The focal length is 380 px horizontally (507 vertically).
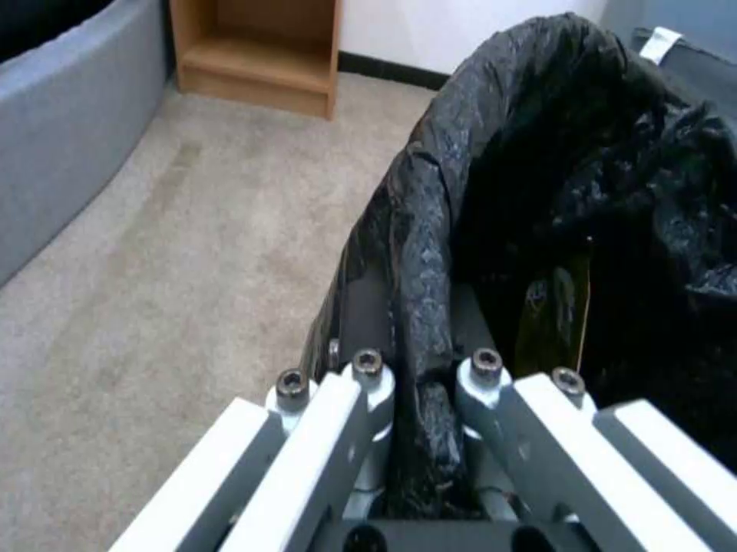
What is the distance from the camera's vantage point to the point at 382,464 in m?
0.094

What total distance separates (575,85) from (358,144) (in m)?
0.841

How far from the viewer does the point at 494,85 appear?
0.131 meters

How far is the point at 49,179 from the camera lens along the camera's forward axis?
56.2 centimetres

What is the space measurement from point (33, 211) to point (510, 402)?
2.318ft

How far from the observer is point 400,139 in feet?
3.364

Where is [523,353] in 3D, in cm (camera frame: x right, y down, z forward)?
(9.3, 3.6, 22.6)

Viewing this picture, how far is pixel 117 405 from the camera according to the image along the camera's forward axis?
44.5 centimetres

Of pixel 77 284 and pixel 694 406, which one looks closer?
pixel 694 406

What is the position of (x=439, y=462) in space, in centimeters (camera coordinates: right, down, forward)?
(1.5, 3.1, 8.3)

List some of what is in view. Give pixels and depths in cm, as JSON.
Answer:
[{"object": "bin", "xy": [584, 139], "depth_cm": 17.2}]

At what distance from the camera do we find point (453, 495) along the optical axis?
8.3 cm

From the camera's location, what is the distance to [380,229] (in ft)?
0.384

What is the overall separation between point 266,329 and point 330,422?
0.502 metres

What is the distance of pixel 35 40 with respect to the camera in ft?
1.852

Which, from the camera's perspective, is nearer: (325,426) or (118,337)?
(325,426)

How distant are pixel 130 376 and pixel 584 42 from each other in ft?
1.744

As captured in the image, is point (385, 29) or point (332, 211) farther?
point (385, 29)
